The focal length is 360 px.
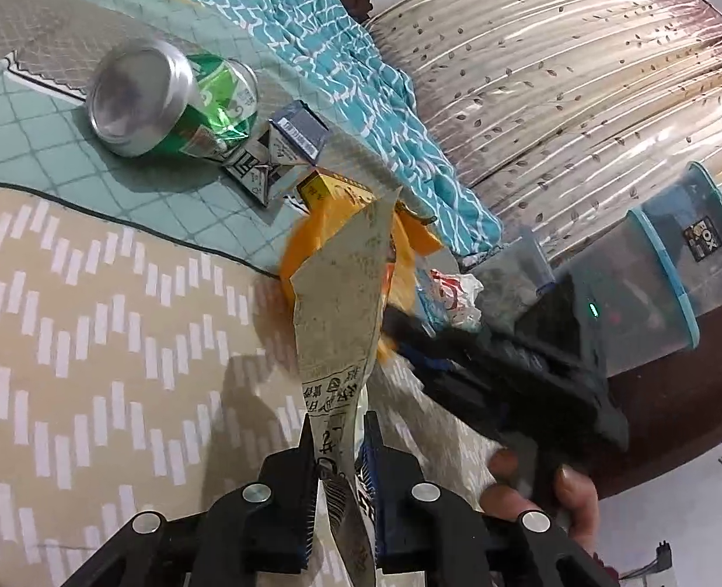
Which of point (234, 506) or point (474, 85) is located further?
point (474, 85)

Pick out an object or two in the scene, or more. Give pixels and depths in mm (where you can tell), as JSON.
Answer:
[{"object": "beige patterned blanket", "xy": [28, 356]}, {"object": "teal quilt", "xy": [11, 122]}, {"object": "green soda can", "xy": [174, 103], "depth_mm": 131}, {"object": "flattened grey printed carton", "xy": [341, 310]}]

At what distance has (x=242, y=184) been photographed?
22.1cm

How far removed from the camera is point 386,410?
228 mm

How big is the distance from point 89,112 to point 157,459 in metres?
0.170

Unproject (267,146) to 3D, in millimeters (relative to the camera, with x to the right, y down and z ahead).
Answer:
(-56, -93, 204)

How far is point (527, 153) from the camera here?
1397 millimetres

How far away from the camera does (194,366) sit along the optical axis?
12.8 cm

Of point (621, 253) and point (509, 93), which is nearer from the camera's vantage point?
point (621, 253)

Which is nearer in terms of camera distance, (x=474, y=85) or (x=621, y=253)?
(x=621, y=253)

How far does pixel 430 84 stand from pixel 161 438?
6.665ft

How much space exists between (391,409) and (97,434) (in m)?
0.186

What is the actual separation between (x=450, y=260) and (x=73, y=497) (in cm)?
68.3

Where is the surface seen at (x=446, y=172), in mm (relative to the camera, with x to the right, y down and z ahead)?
(271, -386, 1068)

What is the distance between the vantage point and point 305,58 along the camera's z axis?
734 mm

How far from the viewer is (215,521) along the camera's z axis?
0.193ft

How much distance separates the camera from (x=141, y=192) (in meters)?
0.144

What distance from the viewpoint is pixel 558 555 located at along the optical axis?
4.8 centimetres
